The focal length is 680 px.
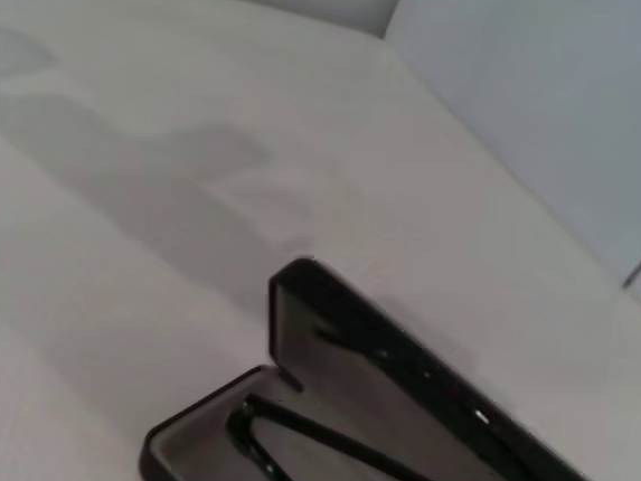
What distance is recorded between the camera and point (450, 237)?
1.384 feet

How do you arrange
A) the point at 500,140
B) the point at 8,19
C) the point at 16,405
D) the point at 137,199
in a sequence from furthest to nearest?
the point at 500,140
the point at 8,19
the point at 137,199
the point at 16,405

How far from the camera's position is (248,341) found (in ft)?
0.930

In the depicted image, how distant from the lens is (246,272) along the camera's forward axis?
318 millimetres

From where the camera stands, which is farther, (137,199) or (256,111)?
(256,111)

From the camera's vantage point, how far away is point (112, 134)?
0.363 m

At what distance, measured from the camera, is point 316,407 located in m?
0.244

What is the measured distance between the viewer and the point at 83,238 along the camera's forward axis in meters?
0.293

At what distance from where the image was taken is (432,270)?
0.384 meters

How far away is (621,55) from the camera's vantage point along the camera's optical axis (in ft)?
1.494

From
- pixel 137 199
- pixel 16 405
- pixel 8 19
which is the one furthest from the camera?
pixel 8 19

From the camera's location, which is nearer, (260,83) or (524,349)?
(524,349)

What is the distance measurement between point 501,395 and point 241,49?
330 mm

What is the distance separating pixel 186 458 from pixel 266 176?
0.203 metres

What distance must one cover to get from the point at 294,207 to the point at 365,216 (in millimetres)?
47

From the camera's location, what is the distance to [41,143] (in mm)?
333

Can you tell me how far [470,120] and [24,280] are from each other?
41.2 centimetres

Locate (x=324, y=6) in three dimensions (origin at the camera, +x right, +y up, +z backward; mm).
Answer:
(4, 221, -643)

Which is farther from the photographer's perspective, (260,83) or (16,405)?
(260,83)

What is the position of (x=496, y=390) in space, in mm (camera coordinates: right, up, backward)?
(83, -72, -323)

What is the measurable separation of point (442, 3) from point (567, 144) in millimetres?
189

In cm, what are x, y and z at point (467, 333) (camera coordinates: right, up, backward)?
(7.6, -4.8, -35.0)

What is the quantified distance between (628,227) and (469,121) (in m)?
0.173
